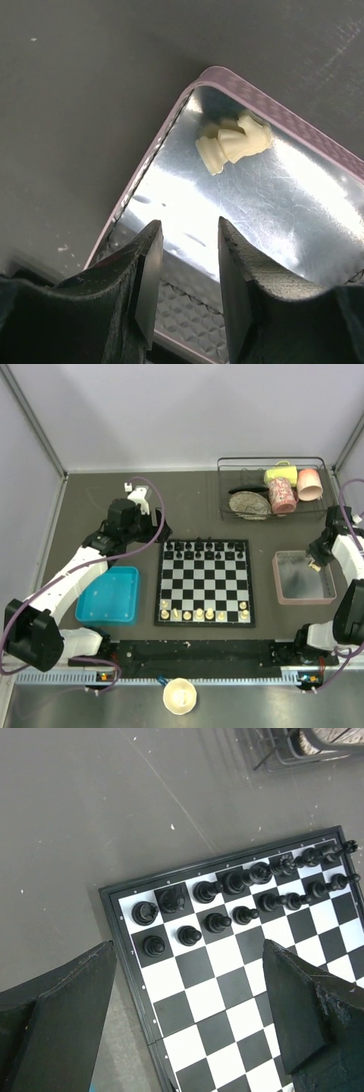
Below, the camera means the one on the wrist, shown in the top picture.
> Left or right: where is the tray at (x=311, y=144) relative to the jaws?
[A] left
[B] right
B
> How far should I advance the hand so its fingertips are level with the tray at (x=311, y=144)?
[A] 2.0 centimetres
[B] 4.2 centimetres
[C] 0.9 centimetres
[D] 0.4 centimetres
A
